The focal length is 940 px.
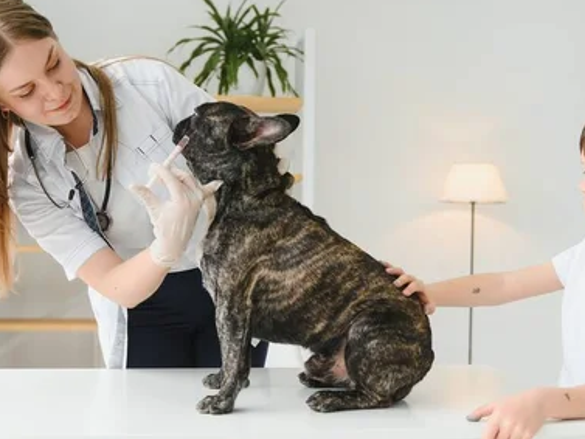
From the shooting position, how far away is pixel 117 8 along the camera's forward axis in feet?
14.6

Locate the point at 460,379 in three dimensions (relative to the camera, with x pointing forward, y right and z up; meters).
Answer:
(1.71, 0.31, -0.29)

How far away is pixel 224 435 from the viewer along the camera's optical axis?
4.22 feet

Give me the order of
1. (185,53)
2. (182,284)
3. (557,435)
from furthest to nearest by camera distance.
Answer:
(185,53), (182,284), (557,435)

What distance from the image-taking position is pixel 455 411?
1.44 meters

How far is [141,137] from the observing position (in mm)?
1743

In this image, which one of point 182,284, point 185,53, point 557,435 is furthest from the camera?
point 185,53

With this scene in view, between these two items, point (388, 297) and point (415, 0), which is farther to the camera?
point (415, 0)

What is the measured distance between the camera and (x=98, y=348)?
4411 mm

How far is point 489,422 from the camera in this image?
4.35 feet

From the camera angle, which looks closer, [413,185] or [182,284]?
[182,284]

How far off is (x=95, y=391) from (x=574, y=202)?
376 cm

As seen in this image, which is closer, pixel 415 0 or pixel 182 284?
pixel 182 284

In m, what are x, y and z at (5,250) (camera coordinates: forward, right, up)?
(1.77, -0.53, -0.06)

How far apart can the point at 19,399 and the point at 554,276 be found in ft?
3.26

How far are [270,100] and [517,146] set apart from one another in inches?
59.9

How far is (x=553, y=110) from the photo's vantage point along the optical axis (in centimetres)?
482

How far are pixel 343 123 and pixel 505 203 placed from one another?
0.93 meters

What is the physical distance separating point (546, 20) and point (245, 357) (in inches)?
151

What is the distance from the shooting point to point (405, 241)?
476cm

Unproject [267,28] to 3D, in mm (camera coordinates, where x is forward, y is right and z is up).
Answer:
(4080, -106, 818)

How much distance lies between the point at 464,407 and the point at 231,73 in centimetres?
277

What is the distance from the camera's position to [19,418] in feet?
4.49
